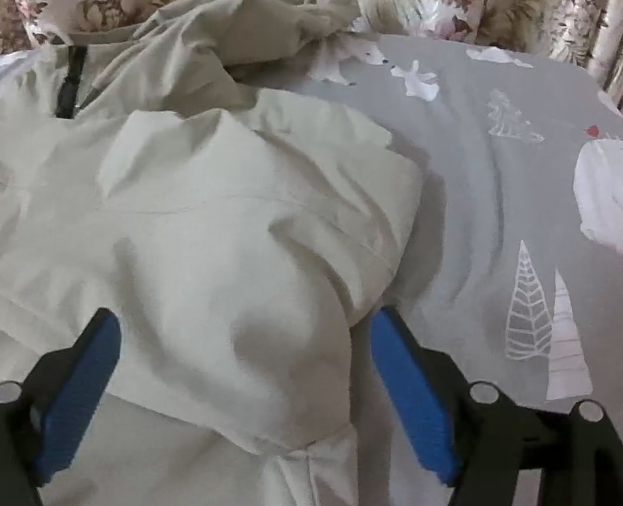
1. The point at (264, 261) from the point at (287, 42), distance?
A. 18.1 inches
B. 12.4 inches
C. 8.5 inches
C
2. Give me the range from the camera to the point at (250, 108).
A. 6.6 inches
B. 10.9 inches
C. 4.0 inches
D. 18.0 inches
B
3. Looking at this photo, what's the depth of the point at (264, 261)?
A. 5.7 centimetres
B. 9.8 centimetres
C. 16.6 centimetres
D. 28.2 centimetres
C
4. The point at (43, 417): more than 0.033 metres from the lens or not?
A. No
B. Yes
B
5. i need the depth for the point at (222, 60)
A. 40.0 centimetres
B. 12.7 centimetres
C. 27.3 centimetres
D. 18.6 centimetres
C
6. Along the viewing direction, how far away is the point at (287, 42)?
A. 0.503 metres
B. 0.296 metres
B
